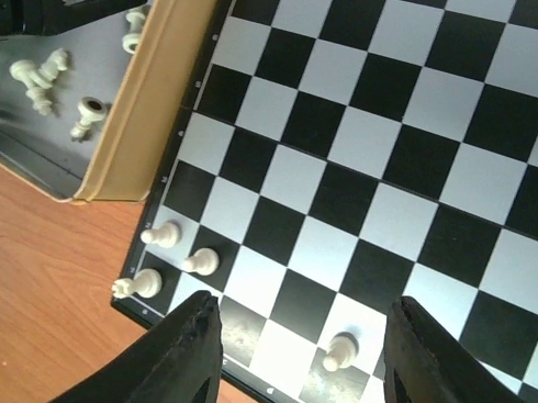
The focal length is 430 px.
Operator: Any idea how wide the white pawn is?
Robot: approx. 0.6 inches
